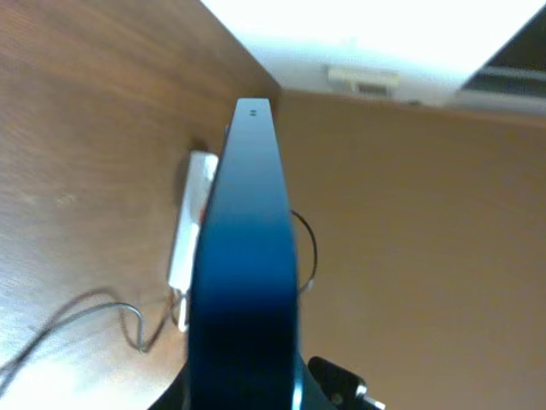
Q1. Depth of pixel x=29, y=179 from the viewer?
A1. 28.2 cm

